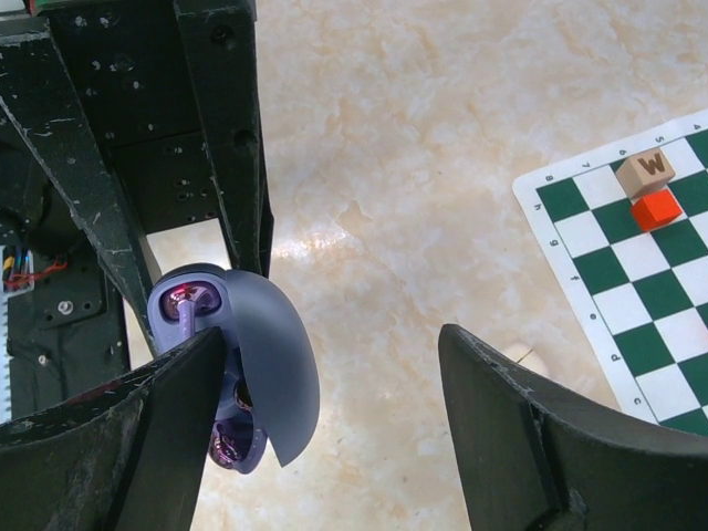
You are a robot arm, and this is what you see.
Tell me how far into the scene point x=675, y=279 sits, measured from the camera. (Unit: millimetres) 418 millimetres
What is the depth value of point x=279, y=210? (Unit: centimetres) 48.2 centimetres
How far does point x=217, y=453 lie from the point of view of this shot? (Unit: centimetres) 14.6 centimetres
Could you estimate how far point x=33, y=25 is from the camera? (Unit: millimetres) 127 millimetres
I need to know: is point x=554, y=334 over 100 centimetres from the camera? No
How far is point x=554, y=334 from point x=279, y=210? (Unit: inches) 11.1 inches
